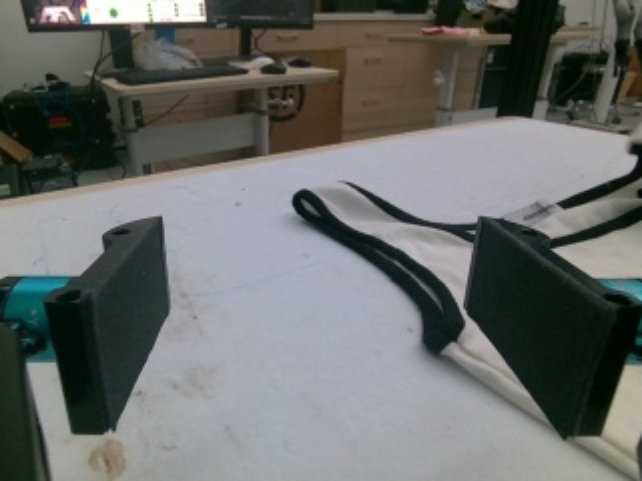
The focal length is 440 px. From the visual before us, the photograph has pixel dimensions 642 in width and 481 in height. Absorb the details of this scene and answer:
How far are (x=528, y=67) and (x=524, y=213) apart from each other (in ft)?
3.77

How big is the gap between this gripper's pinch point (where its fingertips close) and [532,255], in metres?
0.05

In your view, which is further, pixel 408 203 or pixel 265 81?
pixel 265 81

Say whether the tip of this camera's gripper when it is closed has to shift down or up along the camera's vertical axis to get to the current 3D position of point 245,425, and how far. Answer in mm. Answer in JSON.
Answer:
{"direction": "down", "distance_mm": 62}

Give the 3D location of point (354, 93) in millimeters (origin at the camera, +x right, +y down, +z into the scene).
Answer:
(168, -770, 2292)

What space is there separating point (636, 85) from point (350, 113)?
8.728 ft

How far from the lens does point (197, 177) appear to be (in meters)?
0.40

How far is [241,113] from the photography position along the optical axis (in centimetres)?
182.1

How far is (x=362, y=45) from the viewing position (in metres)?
2.21

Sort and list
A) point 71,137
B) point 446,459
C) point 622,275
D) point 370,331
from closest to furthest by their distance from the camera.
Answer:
point 446,459, point 370,331, point 622,275, point 71,137

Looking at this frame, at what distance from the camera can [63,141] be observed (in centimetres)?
209.0

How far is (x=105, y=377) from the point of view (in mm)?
68

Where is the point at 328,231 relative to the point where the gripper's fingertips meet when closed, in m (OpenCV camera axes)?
(0.005, -0.013, 0.191)

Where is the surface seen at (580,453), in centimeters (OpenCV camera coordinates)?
(8.9, 7.3, 15.8)

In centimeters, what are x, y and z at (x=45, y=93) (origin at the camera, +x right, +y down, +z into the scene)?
(-135.6, -72.8, 199.7)

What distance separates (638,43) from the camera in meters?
2.75

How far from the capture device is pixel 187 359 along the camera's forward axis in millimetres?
188

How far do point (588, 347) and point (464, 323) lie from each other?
13.4cm

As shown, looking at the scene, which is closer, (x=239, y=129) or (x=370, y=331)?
(x=370, y=331)

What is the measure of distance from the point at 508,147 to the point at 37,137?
88.78 inches

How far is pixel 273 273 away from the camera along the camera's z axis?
255 mm

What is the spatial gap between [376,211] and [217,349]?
0.600 feet

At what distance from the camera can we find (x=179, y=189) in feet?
1.22

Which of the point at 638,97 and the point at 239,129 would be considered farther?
the point at 638,97

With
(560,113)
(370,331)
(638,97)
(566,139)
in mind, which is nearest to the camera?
(370,331)

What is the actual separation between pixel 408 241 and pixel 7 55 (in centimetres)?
270.9

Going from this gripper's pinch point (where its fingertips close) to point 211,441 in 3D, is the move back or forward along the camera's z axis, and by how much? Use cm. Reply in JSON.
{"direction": "forward", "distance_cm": 3.9}
